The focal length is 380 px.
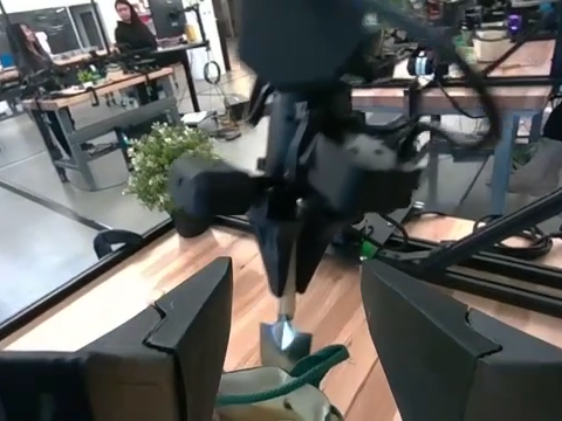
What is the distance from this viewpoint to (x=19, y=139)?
15.743ft

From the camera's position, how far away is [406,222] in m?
0.69

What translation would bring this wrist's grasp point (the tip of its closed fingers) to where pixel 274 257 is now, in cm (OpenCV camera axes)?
(-1.0, 1.6, 17.6)

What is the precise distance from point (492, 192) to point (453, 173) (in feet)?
3.50

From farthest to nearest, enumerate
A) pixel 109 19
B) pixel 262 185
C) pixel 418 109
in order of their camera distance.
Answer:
1. pixel 109 19
2. pixel 418 109
3. pixel 262 185

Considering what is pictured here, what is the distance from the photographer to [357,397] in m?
0.41

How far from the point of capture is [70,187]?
3.58 m

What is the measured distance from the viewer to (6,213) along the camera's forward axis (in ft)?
10.82

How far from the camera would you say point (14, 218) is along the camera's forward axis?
124.87 inches

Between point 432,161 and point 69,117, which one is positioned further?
point 69,117

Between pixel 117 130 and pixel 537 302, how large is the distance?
138.78 inches

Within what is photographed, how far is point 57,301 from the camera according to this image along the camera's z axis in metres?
0.62

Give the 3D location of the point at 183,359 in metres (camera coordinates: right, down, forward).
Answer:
(-0.016, 0.025, 0.062)

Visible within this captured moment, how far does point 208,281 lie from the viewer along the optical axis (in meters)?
0.09

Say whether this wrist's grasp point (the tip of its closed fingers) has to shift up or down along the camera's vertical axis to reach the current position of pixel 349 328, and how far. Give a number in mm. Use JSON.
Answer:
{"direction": "down", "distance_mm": 133}

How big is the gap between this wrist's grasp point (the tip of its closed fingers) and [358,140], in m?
0.14

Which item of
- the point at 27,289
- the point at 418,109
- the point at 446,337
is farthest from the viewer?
the point at 27,289

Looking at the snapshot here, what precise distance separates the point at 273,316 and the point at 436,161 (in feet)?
8.10

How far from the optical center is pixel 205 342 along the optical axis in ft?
0.24

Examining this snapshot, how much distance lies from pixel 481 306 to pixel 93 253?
250.7cm

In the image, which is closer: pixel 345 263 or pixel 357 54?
pixel 357 54

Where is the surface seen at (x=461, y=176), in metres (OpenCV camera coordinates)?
(1.140, -0.218, 2.450)

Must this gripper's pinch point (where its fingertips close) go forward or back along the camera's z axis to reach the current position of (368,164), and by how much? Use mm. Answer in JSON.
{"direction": "forward", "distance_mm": 104}

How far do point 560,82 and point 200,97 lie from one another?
12.714 ft

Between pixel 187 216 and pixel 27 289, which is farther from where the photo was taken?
pixel 27 289

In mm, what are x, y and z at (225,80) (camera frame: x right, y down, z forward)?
(-723, -1684, 4870)

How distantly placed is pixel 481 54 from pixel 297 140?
183.9cm
